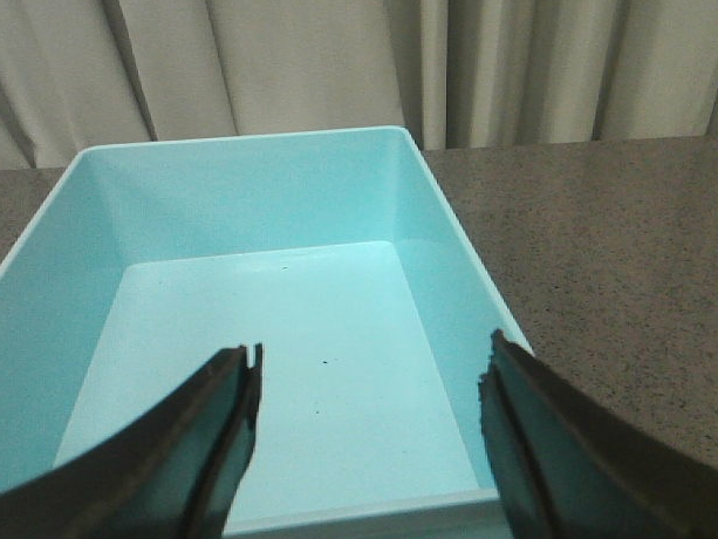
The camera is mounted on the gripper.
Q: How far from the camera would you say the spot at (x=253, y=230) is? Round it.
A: Roughly 47 centimetres.
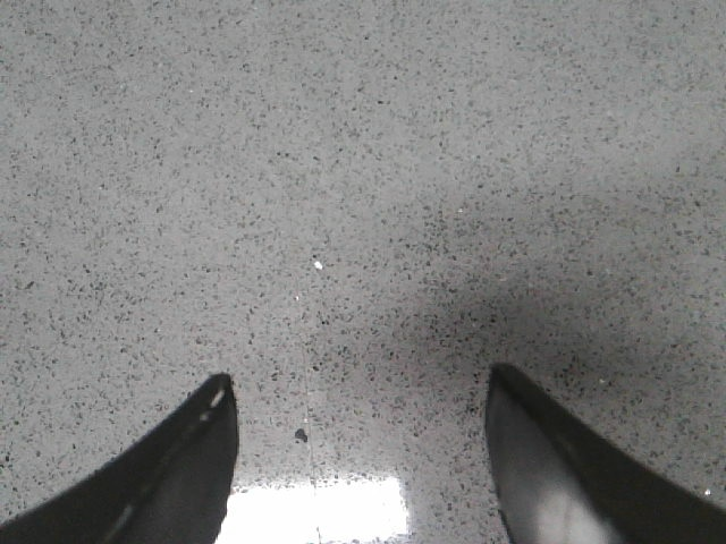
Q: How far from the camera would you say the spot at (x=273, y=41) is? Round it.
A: Roughly 34 centimetres.
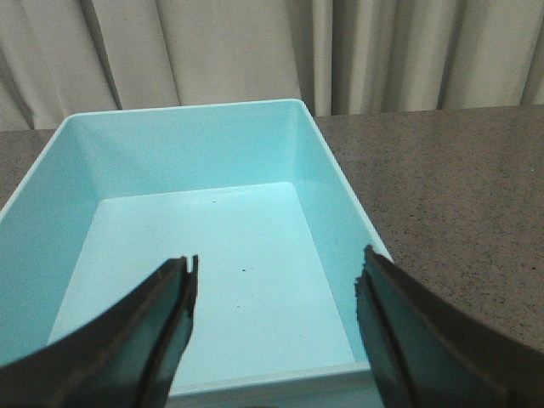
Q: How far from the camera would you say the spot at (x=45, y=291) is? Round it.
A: Roughly 32 centimetres.
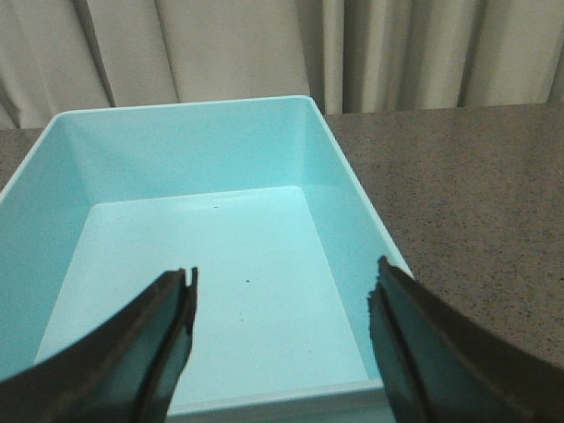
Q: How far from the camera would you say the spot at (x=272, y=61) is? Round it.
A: Roughly 60 centimetres.
